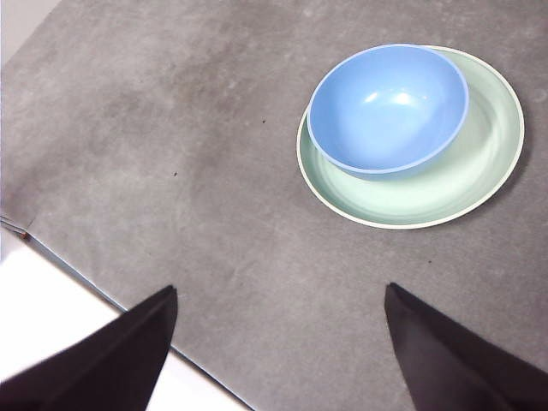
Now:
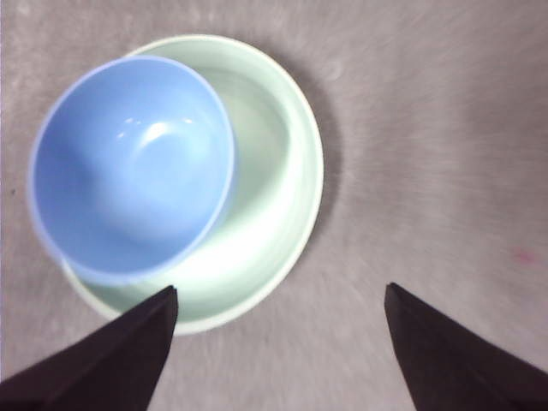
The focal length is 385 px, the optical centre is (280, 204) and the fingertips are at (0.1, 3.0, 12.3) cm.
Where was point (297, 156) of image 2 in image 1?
[495, 145]
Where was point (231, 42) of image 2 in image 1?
[470, 56]
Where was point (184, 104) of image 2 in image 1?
[431, 85]
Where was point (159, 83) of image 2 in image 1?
[418, 66]
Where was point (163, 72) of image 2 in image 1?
[425, 59]
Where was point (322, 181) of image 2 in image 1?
[513, 167]
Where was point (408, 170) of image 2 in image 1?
out of view
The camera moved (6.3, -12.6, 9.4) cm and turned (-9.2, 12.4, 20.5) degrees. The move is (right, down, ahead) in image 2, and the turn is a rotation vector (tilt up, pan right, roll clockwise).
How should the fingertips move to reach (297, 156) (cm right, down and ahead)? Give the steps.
Match in image 1: (495, 145)
Lens distortion: small
Without the rotation = (495, 145) rotated by (9.2, -12.4, -20.5) degrees = (363, 32)
Parallax in y = 32 - 156 = -124 px
Pixels from centre = 32 - 204 = -172 px
Depth = (focal length × move down - pixels from centre × move ahead) / parallax = (385 × (-12.6) - (-172) × 9.4) / (-124) = (-4851 - (-1616.8)) / (-124) = -3234.2 / (-124) = 26.1 cm
Right of the camera = (x - centre x) × depth / focal length = (297 - 280) × 26.1 / 385 = 1.2 cm
Down from the camera = (y - centre y) × depth / focal length = (156 - 204) × 26.1 / 385 = -3.3 cm
From the fingertips = (right, down, depth) - fingertips = (1.2, -3.3, 26.1) - (0.1, 3.0, 12.3) = (1.1, -6.3, 13.8) cm
Between the fingers? no
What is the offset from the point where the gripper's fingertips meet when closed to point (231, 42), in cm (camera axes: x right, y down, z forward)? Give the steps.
Match in image 1: (470, 56)
Lens distortion: small
Without the rotation = (470, 56) rotated by (9.2, -12.4, -20.5) degrees = (314, -52)
Parallax in y = -52 - 42 = -94 px
Pixels from centre = -52 - 204 = -256 px
Depth = (focal length × move down - pixels from centre × move ahead) / parallax = (385 × (-12.6) - (-256) × 9.4) / (-94) = (-4851 - (-2406.4)) / (-94) = -2444.6 / (-94) = 26.0 cm
Right of the camera = (x - centre x) × depth / focal length = (231 - 280) × 26.0 / 385 = -3.3 cm
Down from the camera = (y - centre y) × depth / focal length = (42 - 204) × 26.0 / 385 = -10.9 cm
From the fingertips = (right, down, depth) - fingertips = (-3.3, -10.9, 26.0) - (0.1, 3.0, 12.3) = (-3.4, -13.9, 13.7) cm
Between the fingers? no
